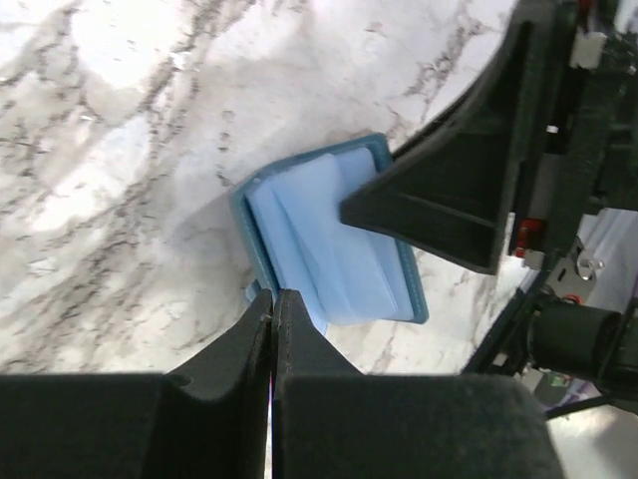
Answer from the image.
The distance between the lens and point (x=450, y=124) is 175 millimeters.
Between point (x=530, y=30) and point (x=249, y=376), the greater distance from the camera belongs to point (x=530, y=30).
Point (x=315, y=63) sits 267 millimeters from the camera.
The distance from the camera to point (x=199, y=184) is 232 millimeters.
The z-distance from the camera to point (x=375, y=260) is 226 millimeters.
